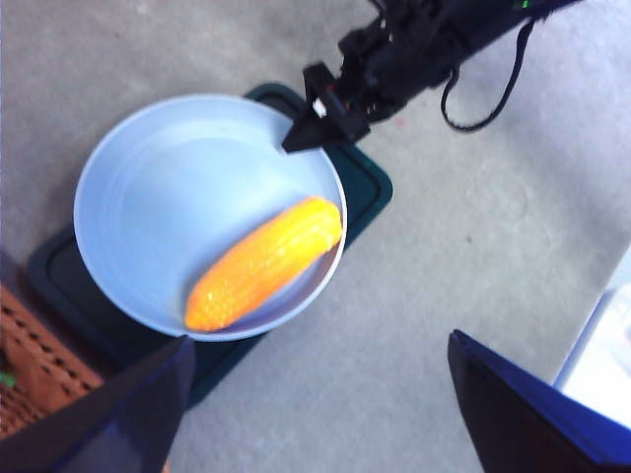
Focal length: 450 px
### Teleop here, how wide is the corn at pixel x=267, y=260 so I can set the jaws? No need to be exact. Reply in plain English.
5 centimeters wide.

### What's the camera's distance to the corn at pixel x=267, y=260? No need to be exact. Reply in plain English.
Looks like 32 centimeters.

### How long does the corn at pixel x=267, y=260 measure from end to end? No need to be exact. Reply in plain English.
I'd guess 14 centimeters.

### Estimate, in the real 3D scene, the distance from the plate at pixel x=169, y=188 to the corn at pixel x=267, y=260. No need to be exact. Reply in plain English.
I get 11 centimeters.

